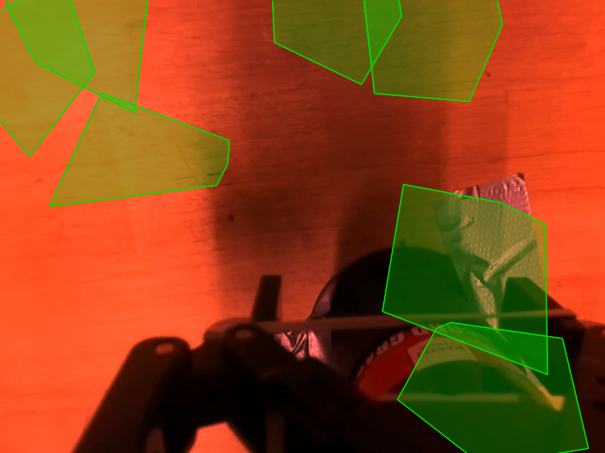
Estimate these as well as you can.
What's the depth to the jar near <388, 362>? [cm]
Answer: ~17.4 cm.
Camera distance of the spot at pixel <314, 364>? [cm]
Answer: ~9.8 cm.
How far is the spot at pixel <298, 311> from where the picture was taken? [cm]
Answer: ~26.0 cm.
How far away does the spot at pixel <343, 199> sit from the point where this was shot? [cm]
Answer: ~24.7 cm.
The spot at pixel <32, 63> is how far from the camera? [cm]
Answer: ~23.2 cm.
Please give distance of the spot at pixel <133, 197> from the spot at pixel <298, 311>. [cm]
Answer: ~10.9 cm.
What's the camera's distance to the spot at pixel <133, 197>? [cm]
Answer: ~24.6 cm.
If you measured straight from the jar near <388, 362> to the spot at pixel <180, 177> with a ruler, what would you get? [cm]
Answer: ~14.2 cm.
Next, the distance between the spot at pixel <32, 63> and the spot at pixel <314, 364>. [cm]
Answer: ~22.1 cm.
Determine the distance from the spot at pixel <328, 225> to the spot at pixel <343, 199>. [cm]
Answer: ~1.6 cm.
